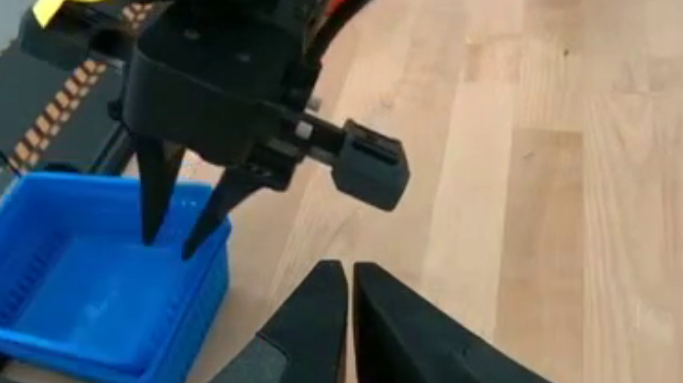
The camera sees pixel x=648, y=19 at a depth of 20.4 in.
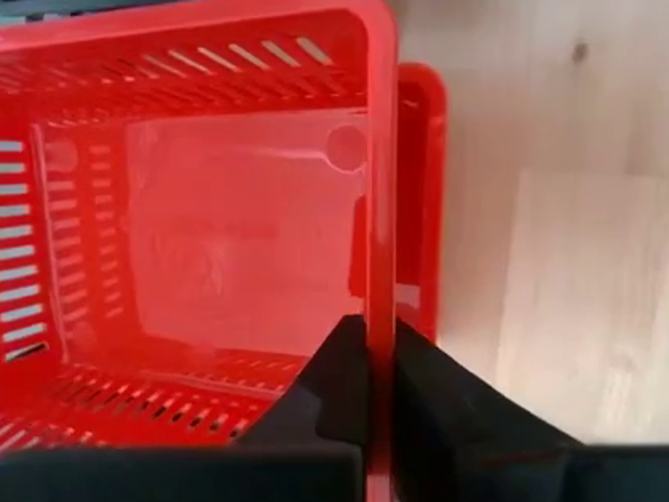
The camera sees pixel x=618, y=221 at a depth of 6.2 in.
